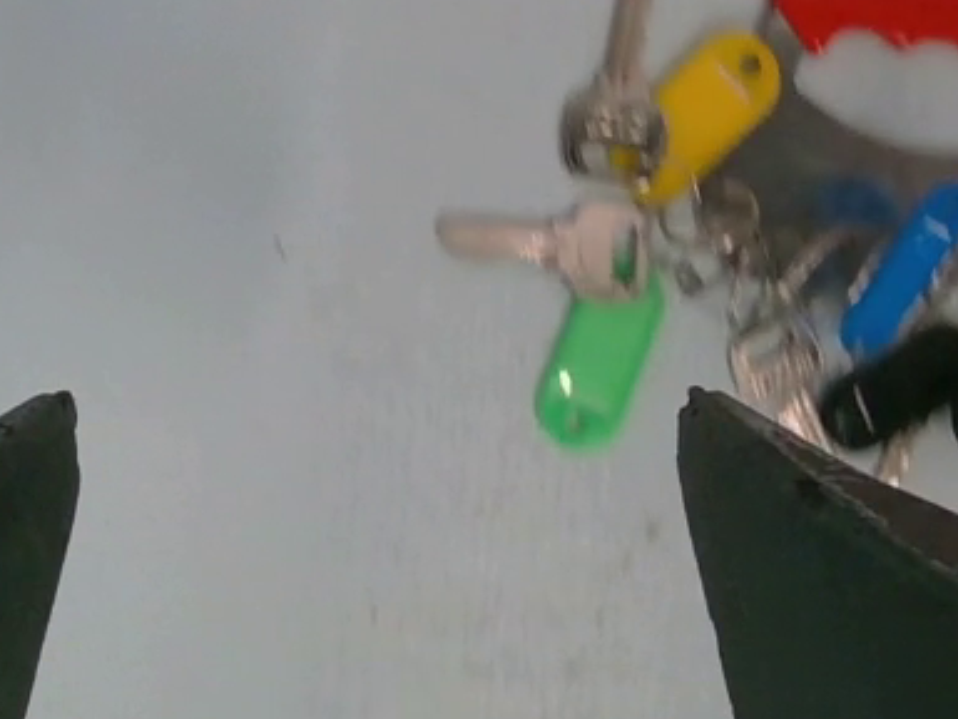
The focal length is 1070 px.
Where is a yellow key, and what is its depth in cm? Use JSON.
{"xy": [720, 90], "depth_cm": 25.6}
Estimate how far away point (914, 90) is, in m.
0.275
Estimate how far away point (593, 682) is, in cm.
27.5
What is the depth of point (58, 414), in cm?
14.3
